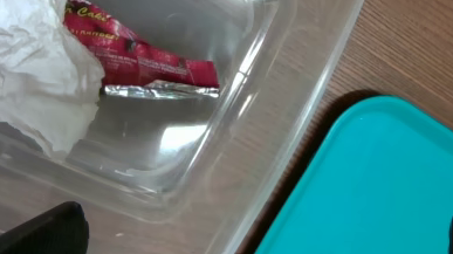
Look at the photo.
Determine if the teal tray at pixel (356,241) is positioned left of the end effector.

no

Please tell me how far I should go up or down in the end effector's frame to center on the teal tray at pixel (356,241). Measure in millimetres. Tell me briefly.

Move 179 millimeters down.

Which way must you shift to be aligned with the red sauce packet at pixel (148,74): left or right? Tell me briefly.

Left, no doubt.

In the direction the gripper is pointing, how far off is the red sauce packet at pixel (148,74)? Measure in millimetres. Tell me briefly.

130 millimeters.

